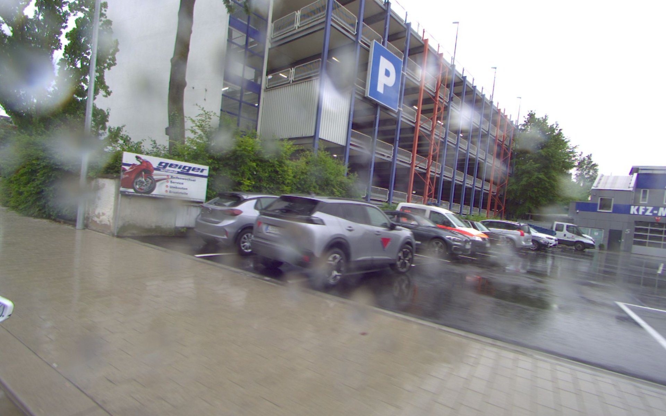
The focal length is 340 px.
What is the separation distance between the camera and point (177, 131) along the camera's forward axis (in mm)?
11727

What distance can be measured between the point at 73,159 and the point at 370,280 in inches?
351

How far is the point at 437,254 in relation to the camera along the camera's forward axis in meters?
12.0

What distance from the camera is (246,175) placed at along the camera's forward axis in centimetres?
1144

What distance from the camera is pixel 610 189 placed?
36056mm

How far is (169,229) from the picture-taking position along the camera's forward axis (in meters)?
9.44

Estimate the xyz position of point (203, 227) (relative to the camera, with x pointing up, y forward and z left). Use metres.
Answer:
(-0.23, 8.09, 3.10)

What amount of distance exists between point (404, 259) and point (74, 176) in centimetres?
930

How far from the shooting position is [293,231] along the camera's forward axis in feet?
18.8

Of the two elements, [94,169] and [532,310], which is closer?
[532,310]

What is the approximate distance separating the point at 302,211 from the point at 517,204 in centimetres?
4141

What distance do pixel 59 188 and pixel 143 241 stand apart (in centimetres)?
332

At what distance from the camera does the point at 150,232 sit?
906 centimetres

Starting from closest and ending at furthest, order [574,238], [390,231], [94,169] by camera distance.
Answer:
[390,231]
[94,169]
[574,238]

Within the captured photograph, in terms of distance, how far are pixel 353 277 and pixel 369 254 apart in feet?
1.99

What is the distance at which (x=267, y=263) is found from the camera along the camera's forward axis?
672 cm

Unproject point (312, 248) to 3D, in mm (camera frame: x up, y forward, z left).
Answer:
(-492, 5599, 355)

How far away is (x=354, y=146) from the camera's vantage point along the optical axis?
945 inches

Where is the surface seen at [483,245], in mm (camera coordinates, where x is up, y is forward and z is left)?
(-1104, 13679, -5938)

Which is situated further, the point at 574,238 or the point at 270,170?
the point at 574,238

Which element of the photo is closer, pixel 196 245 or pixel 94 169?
pixel 196 245

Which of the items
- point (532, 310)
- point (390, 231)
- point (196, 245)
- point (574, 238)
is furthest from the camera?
point (574, 238)

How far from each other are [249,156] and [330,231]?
6.39 metres
